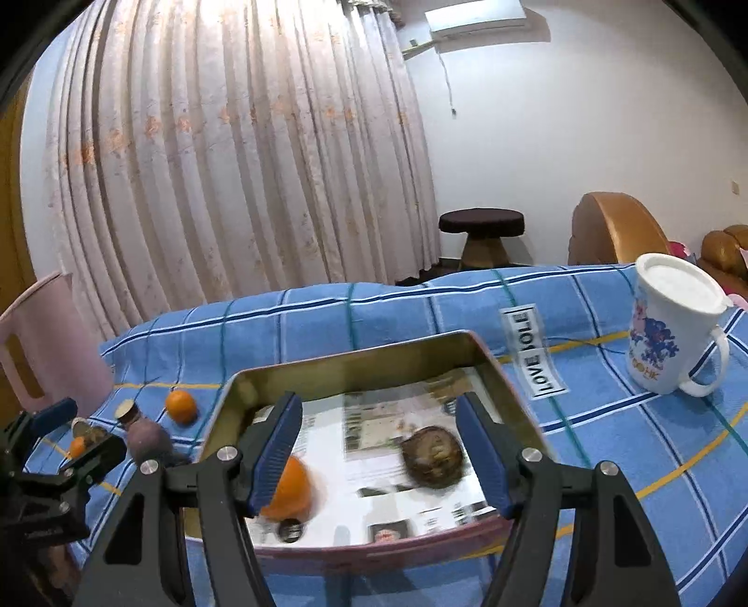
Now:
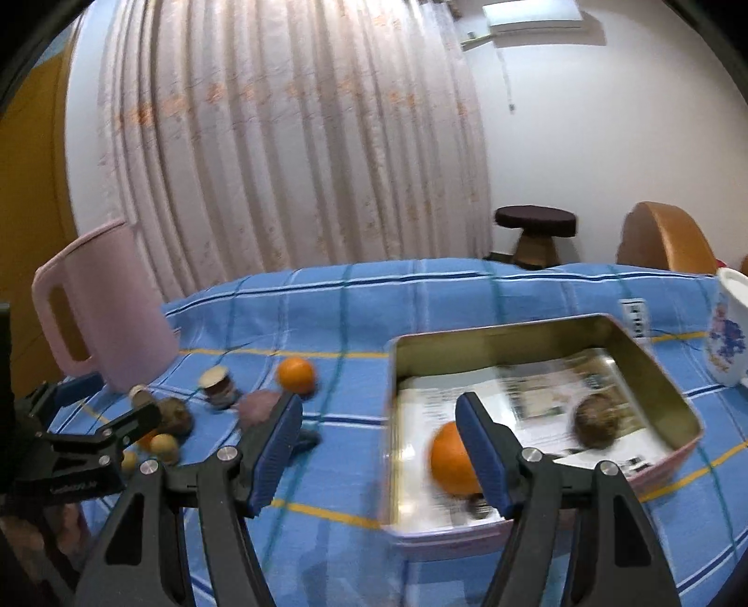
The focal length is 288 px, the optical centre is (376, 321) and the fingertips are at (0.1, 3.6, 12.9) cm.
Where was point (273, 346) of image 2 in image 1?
[175, 379]
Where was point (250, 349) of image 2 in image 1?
[159, 382]
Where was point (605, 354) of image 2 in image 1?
[475, 374]
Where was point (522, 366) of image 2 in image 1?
[373, 393]
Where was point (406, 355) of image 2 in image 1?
[249, 388]
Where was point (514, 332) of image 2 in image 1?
[351, 360]
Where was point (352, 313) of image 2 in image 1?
[229, 347]
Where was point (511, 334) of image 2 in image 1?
[345, 362]
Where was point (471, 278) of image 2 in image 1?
[329, 305]
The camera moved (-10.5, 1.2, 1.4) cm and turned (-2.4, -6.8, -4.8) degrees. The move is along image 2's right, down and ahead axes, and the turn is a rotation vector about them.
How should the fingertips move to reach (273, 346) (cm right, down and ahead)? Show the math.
Same point in image 1: (175, 379)
Lens distortion: too large to triangulate
Depth ≈ 30.3 cm
Right of the camera ≈ -11.5 cm
Down from the camera ≈ 2.7 cm
Offset = (right, down, depth) - fingertips = (-11.5, 2.7, 30.3) - (0.1, 3.6, 12.9) = (-11.6, -0.9, 17.4) cm
Would closing now pinch that exact spot? no
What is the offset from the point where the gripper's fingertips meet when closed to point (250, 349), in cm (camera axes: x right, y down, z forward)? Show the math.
Same point in image 1: (159, 382)
Lens distortion: too large to triangulate
Depth ≈ 30.7 cm
Right of the camera ≈ -14.5 cm
Down from the camera ≈ 3.2 cm
Offset = (right, down, depth) - fingertips = (-14.5, 3.2, 30.7) - (0.1, 3.6, 12.9) = (-14.6, -0.4, 17.8) cm
Would closing now pinch that exact spot? no
